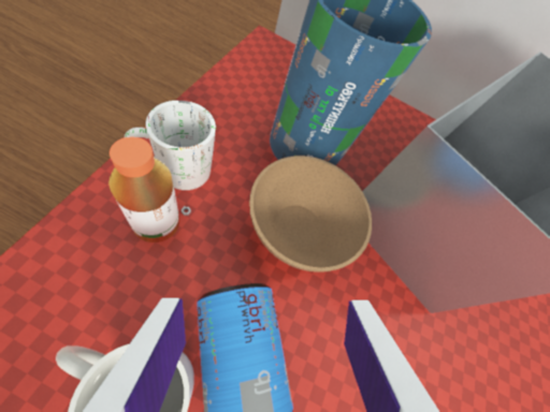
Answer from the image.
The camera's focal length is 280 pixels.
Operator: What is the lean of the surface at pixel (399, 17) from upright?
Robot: 0 deg.
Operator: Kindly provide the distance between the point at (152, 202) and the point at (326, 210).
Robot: 8.8 inches.
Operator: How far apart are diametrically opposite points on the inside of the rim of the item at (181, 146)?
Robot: 2.5 inches.
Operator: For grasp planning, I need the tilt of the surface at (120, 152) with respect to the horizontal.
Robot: 0 deg.
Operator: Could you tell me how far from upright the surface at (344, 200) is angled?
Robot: 30 deg.
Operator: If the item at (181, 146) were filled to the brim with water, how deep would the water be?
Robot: 3.3 inches.
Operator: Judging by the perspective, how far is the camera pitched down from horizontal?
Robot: 59 deg.
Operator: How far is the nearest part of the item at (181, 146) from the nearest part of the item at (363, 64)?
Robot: 3.7 inches.
